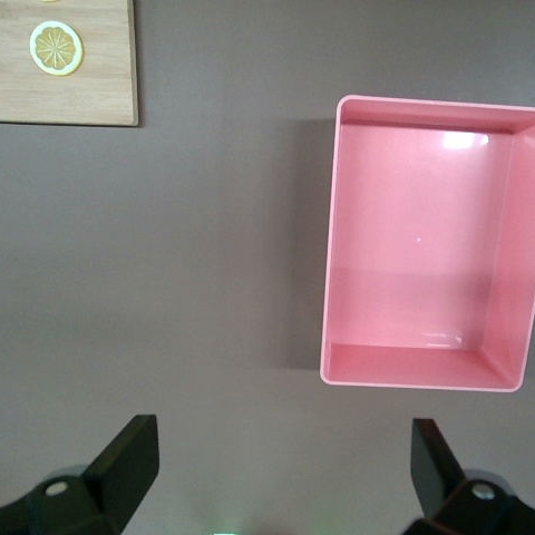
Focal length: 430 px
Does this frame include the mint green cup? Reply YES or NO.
NO

What's the left-right and up-down distance between where the gripper is pointing and the bin at column 430, row 246 in m? Not visible? Then just say "n/a".
0.165 to the right; 0.042 up

